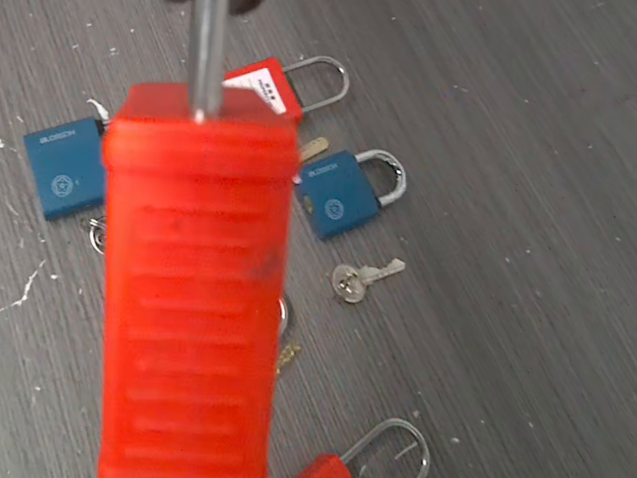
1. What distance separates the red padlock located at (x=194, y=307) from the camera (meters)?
0.068 metres from the camera.
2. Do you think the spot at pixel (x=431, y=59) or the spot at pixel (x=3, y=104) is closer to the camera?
That's the spot at pixel (x=3, y=104).
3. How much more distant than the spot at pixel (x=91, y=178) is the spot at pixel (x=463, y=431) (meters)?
About 0.050 metres further away.
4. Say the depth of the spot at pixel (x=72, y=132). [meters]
The spot at pixel (x=72, y=132) sits about 0.274 metres away.
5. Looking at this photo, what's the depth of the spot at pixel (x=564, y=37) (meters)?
Roughly 0.417 metres from the viewpoint.
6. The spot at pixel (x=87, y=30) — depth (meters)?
0.307 metres.
